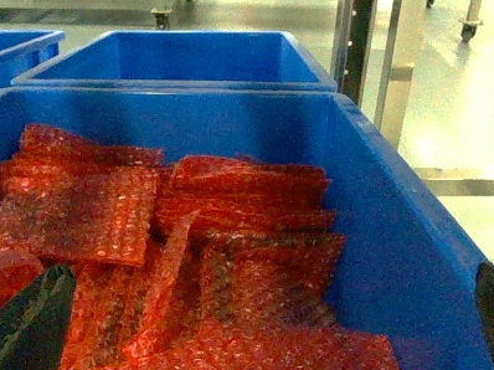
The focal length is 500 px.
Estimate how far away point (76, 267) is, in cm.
34.1
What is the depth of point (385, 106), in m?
0.79
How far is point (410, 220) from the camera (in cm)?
25.9
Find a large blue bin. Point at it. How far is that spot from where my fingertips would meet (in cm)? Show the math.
Where the fingertips would meet: pixel (272, 285), depth ≈ 10.1 cm
Large blue bin: pixel (261, 68), depth ≈ 94.4 cm
Ahead = object depth − fingertip depth = 94.4 − 10.1 = 84.3 cm
Right of the fingertips ≈ 5.3 cm
Down from the fingertips ≈ -22.0 cm
Total distance = √(ahead² + right² + down²) = √(84.3² + 5.3² + (-22.0)²) = 87.3 cm
